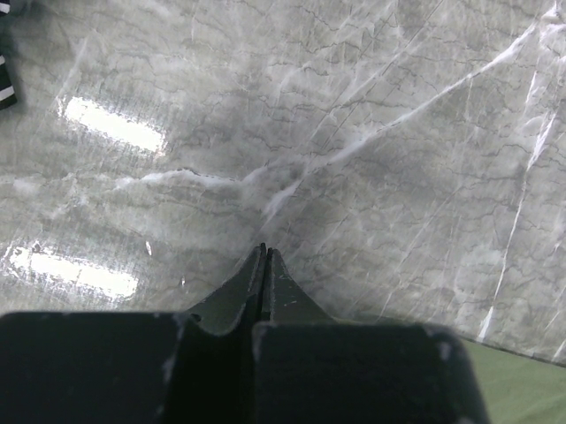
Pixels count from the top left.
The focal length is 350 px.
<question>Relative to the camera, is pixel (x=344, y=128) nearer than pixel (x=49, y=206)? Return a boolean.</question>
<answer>false</answer>
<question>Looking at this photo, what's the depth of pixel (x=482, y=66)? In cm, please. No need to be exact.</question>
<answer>17 cm</answer>
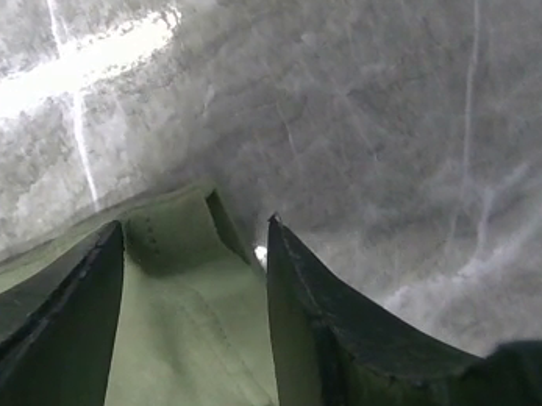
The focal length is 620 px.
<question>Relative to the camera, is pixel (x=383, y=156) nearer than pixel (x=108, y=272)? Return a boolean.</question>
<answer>false</answer>
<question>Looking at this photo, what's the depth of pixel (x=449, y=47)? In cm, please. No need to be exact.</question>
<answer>14 cm</answer>
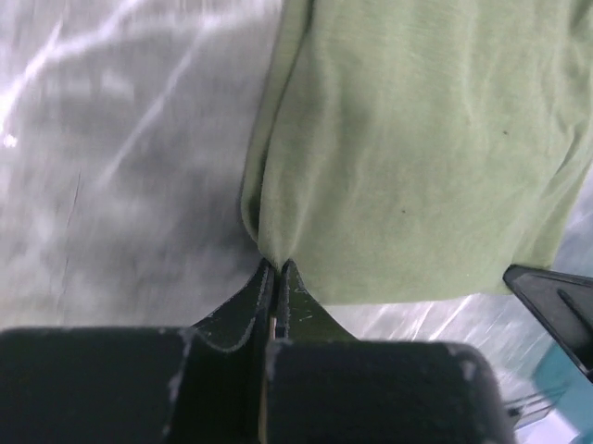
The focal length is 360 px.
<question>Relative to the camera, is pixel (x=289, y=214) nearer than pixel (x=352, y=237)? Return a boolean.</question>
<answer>true</answer>
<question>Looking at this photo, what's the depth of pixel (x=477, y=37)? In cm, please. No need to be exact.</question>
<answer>16 cm</answer>
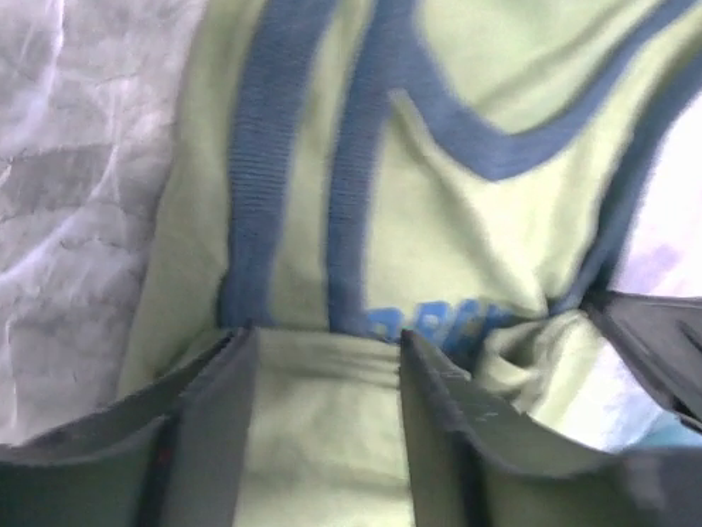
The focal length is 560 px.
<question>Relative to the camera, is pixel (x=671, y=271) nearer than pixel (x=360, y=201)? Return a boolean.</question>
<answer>false</answer>
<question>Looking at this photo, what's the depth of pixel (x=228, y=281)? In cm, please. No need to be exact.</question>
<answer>15 cm</answer>
